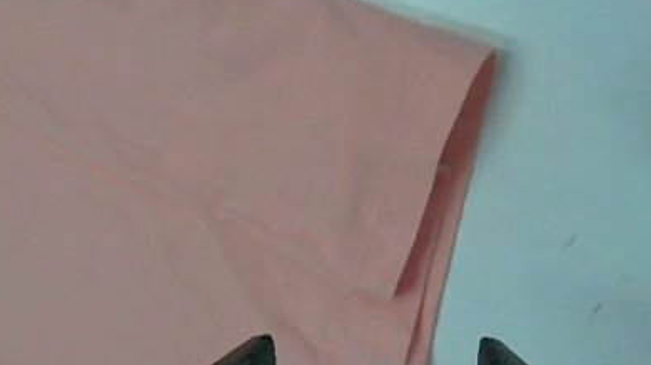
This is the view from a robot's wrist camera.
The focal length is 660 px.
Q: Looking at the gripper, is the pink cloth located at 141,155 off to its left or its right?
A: It's left for the pink cloth located at 141,155.
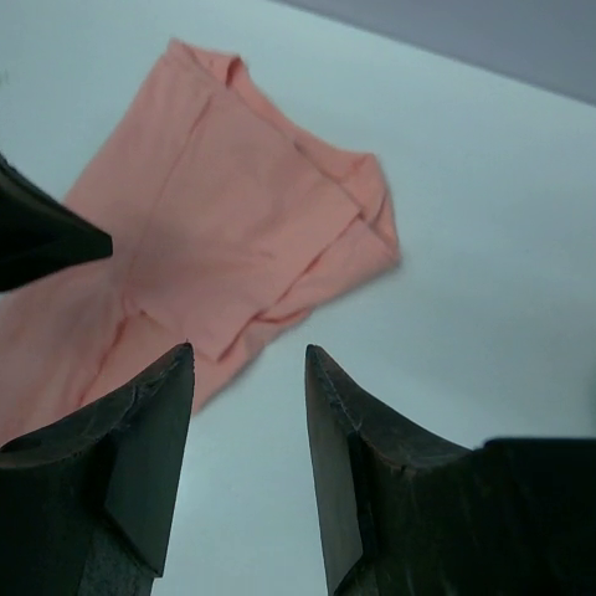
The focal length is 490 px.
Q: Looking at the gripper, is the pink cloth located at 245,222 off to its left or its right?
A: It's left for the pink cloth located at 245,222.
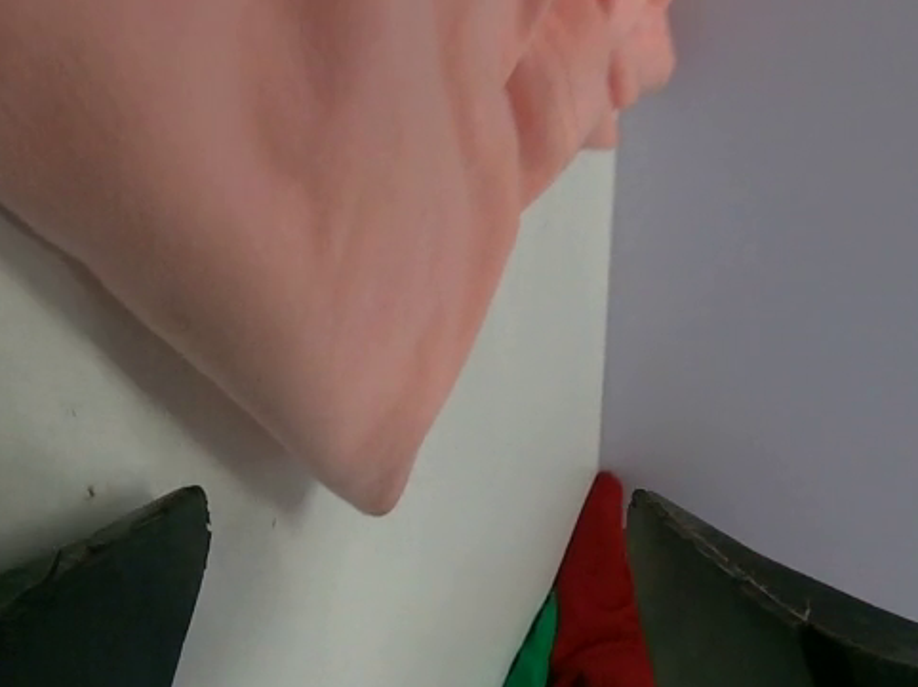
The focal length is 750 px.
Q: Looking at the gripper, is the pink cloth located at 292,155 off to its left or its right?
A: It's left for the pink cloth located at 292,155.
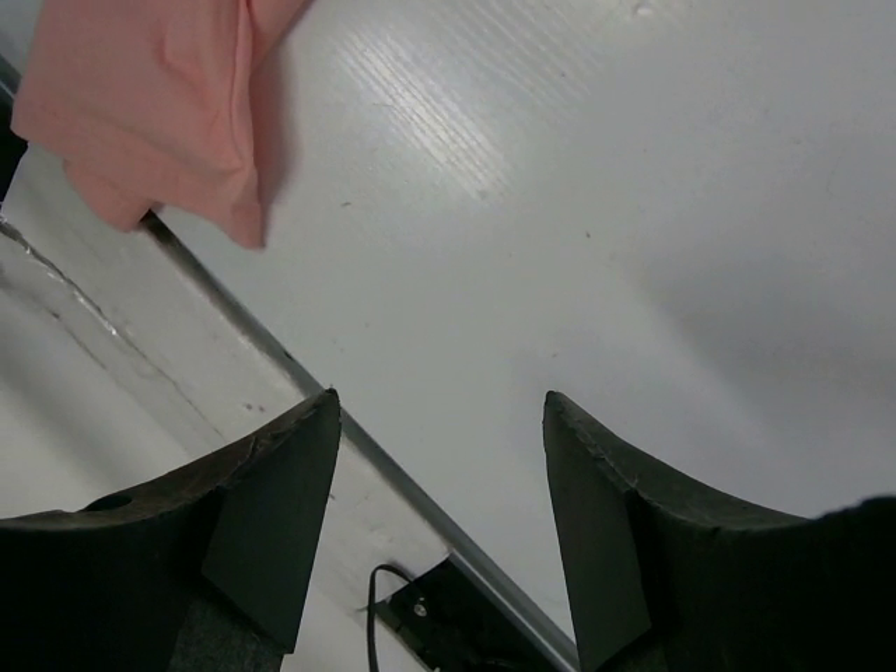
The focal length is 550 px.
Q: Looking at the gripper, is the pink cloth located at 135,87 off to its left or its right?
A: It's left for the pink cloth located at 135,87.
